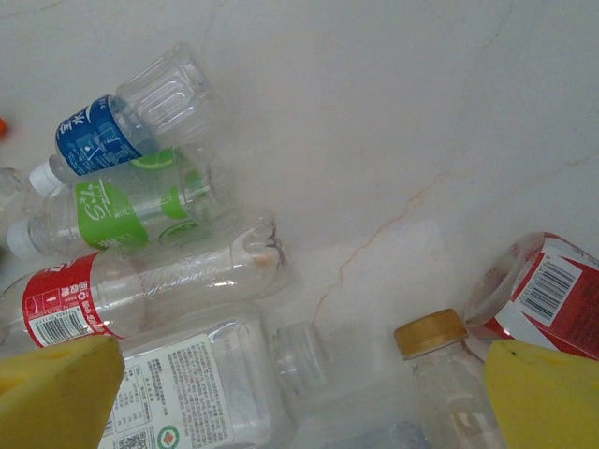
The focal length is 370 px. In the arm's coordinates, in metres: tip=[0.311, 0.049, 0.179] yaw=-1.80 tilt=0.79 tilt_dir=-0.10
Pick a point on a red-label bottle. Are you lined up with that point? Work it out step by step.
Red-label bottle: at (547, 290)
Spot straight below the gripper: (332, 350)
Error right in the picture ≈ 0.112 m
Error up in the picture ≈ 0.030 m
Picture right, in the arm's axes = (cos(yaw), sin(yaw)) = (cos(-1.80), sin(-1.80)) = (-0.227, -0.974)
Picture up, in the arm's axes = (-sin(yaw), cos(yaw)) = (0.974, -0.227)
Move = error right × picture right + error up × picture up = 0.112 × (-0.227, -0.974) + 0.030 × (0.974, -0.227) = (0.004, -0.116) m
Goal = tip + move = (0.311, 0.049) + (0.004, -0.116) = (0.315, -0.067) m
Distance to move = √(0.004² + (-0.116)²) = 0.116 m
Lined up (within 0.02 m)? 0.116 ≥ 0.02, so no
